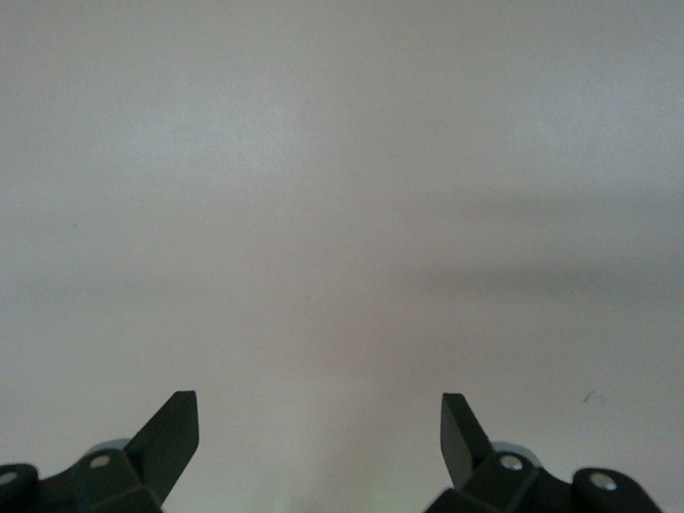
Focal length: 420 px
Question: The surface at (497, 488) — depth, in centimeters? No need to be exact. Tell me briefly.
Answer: In this image, the depth of the surface at (497, 488) is roughly 9 cm.

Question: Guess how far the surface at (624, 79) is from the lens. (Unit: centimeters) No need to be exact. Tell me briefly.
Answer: The surface at (624, 79) lies at roughly 49 cm from the camera.

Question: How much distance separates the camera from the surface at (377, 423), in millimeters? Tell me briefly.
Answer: The distance between the lens and the surface at (377, 423) is 620 mm.

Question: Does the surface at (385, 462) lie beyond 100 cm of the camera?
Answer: no

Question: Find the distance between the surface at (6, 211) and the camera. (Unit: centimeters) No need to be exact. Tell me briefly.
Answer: The surface at (6, 211) is at a depth of 55 cm.

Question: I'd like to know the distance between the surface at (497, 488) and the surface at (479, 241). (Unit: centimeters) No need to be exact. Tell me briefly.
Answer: Going straight from the surface at (497, 488) to the surface at (479, 241) covers 49 cm.

